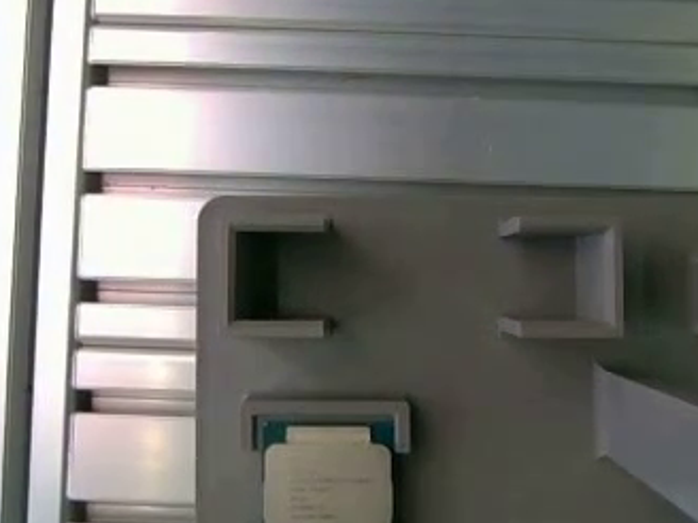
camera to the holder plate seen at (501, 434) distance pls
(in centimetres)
30.0 centimetres

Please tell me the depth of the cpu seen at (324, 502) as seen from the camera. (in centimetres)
28.6 centimetres

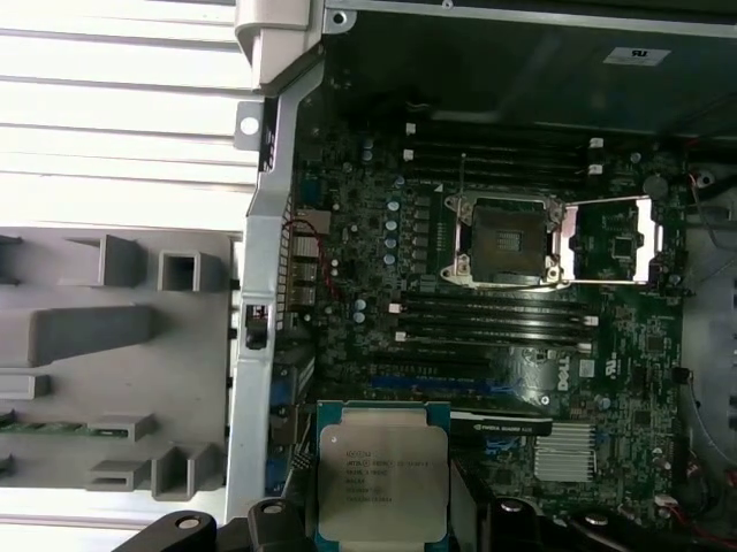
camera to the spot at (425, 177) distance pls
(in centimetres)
35.4 centimetres

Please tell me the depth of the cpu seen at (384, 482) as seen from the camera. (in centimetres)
14.3 centimetres

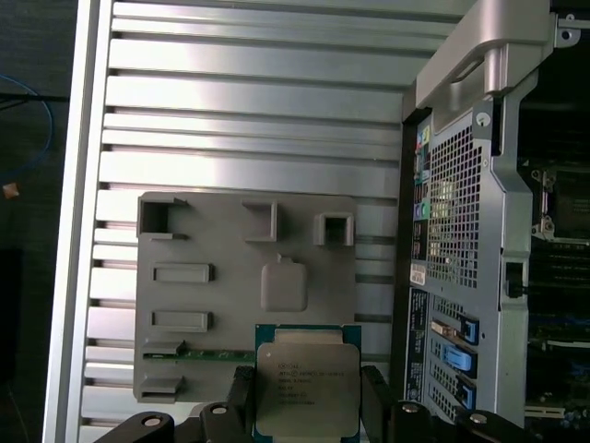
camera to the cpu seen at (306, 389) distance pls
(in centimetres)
14.3 centimetres

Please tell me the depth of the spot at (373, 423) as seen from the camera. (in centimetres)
12.1 centimetres

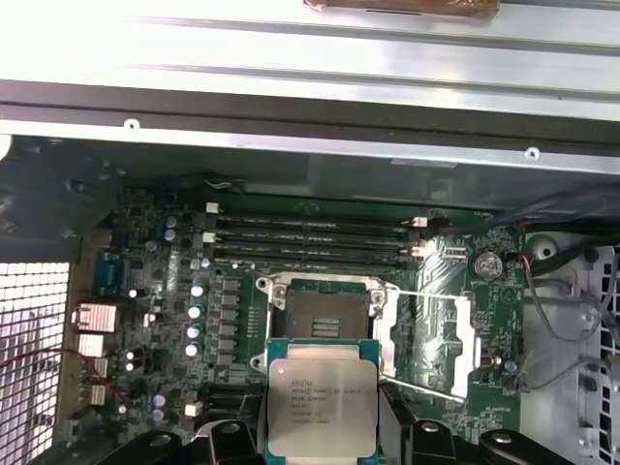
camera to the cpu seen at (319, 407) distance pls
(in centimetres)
14.5 centimetres

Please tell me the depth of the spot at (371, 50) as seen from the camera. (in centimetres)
30.8 centimetres

